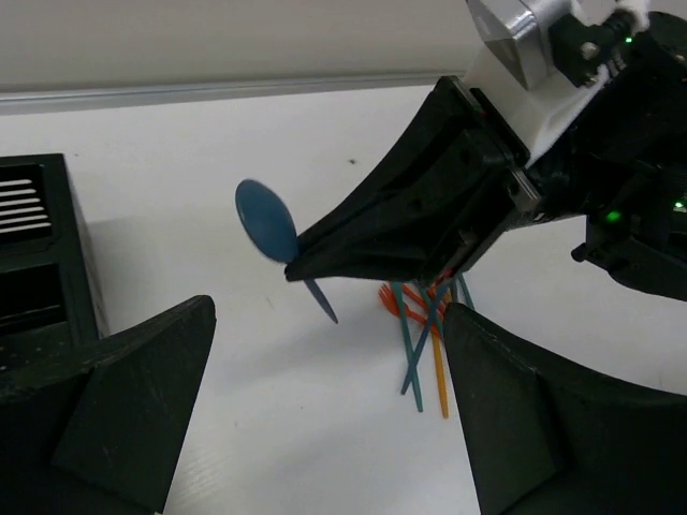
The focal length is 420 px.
Compared with the fingertips, the spoon at [266, 220] sits off to the side by 30 millimetres left.
In camera coordinates, the spoon at [266, 220] has a depth of 195 millimetres.
